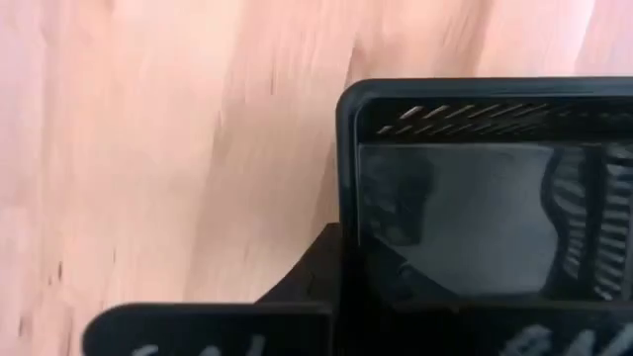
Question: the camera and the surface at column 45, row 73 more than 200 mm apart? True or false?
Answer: false

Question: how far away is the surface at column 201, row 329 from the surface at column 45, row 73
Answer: about 13.5 cm

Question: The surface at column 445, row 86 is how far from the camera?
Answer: about 8.1 cm

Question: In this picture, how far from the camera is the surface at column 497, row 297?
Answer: about 13.9 cm

